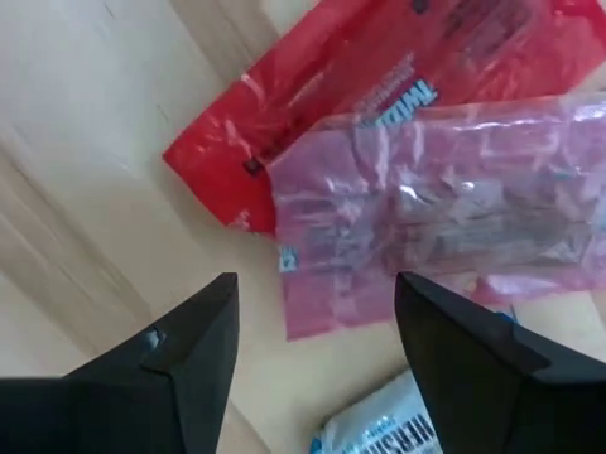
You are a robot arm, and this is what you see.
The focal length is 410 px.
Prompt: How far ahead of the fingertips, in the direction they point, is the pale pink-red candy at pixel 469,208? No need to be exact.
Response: Along the gripper's pointing direction, the pale pink-red candy at pixel 469,208 lies ahead of the fingertips by 1 centimeter.

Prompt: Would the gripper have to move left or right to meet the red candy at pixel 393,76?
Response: In this image, the red candy at pixel 393,76 sits on the gripper's right.

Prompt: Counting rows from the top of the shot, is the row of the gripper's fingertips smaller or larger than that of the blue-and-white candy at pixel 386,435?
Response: The row number is smaller for the gripper's fingertips.

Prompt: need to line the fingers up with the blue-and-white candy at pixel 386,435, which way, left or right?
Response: Aligning the TCP with the blue-and-white candy at pixel 386,435 requires a shift to the right.

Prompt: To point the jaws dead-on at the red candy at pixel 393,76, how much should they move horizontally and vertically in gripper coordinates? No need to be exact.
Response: In the gripper's own frame, pointing the fingers straight at the red candy at pixel 393,76 calls for a shift of 2 centimeters to the right and 5 centimeters up.

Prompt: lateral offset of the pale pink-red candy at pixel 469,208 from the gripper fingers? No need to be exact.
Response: Taken left-right from the claw, the pale pink-red candy at pixel 469,208 is located 4 centimeters to the right.

